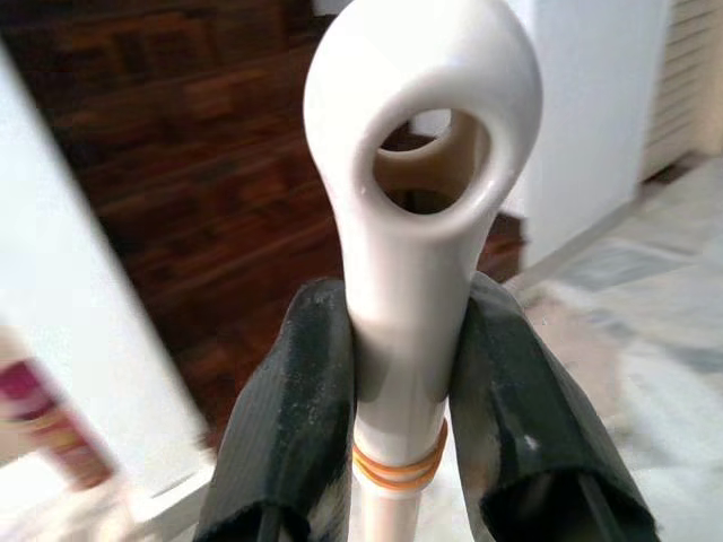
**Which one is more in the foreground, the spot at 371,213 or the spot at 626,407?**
the spot at 371,213

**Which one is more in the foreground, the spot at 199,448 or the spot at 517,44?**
the spot at 517,44

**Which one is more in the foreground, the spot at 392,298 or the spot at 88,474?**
the spot at 392,298

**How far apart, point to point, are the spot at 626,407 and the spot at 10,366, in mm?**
1167 millimeters

